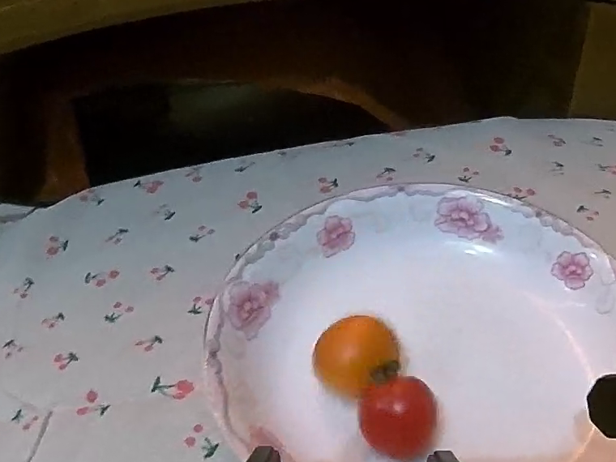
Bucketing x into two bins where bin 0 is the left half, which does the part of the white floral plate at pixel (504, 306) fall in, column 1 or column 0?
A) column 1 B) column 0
A
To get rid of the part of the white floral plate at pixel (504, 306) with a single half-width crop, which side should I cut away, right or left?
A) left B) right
B
